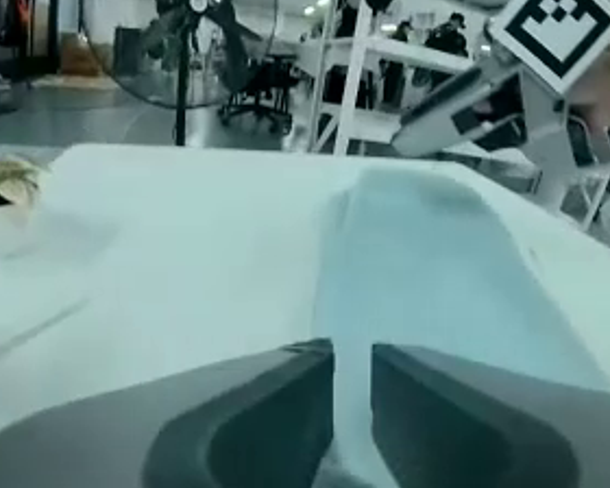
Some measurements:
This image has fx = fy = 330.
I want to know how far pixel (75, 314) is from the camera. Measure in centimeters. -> 18.7
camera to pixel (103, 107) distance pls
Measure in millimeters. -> 2642
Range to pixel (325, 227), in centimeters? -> 32.8
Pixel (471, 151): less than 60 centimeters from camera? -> No
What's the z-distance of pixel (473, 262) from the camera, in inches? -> 11.2
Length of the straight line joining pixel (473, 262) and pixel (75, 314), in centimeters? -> 31.4
